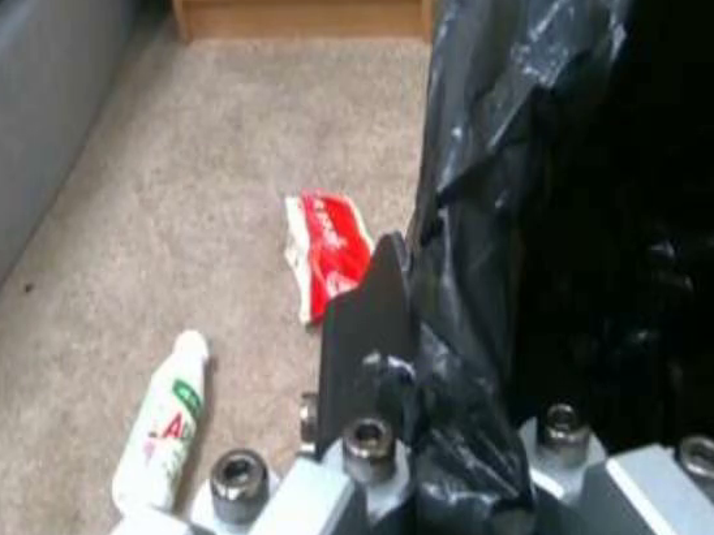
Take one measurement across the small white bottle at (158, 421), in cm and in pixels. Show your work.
Real size ≈ 4.7 cm
Opposite edges: (137, 415), (194, 433)
Size in pixels = sqrt((194 - 137)^2 + (433 - 415)^2) = 60 px
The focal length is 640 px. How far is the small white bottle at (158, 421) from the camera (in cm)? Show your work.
Depth = focal length * real size / size in pixels = 640 * 4.7 / 60 = 50.1 cm
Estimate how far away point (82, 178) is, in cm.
79.6
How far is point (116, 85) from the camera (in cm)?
91.8
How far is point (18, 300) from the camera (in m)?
0.68
